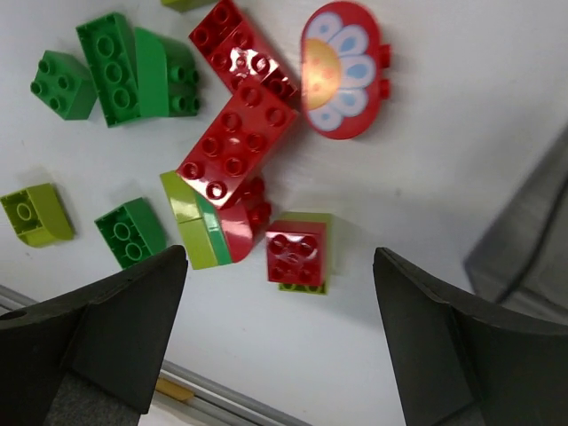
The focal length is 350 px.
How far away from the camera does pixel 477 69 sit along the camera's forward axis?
178mm

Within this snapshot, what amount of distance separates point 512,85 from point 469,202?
0.210 ft

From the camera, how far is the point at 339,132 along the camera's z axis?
0.570 ft

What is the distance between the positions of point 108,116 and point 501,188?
243 millimetres

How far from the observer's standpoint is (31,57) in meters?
0.243

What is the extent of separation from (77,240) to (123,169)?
81 mm

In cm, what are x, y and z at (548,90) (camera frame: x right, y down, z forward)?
(12.9, -6.0, 17.3)

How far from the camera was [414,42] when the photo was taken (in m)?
0.182

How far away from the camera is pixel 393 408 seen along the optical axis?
246 mm

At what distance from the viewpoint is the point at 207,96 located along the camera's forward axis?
0.219 metres

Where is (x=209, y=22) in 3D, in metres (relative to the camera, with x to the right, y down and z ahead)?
(-0.045, -0.103, 0.188)

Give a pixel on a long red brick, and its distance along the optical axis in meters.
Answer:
(226, 156), 0.179 meters

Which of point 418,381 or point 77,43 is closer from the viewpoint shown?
point 418,381

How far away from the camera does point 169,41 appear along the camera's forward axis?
7.72 inches

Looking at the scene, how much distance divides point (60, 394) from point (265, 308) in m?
0.184

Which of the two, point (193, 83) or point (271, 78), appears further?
point (193, 83)

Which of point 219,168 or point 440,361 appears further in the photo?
point 219,168

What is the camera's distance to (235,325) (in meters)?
0.262

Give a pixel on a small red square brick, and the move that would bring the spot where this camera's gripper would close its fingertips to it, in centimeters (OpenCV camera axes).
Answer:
[297, 251], offset (0.9, 0.3, 3.9)
